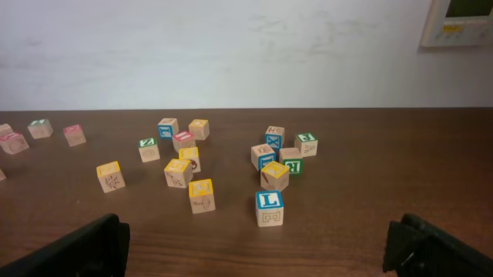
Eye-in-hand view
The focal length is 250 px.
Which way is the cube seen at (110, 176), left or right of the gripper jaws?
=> Pretty sure it's left.
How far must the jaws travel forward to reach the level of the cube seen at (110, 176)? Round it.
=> About 24 centimeters, forward only.
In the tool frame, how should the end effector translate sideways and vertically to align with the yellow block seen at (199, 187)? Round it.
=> Shift 6 centimeters left and 13 centimeters down.
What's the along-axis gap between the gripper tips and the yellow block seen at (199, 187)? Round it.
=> 20 centimeters from the fingertips.
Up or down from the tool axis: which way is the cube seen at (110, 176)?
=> Shift down.
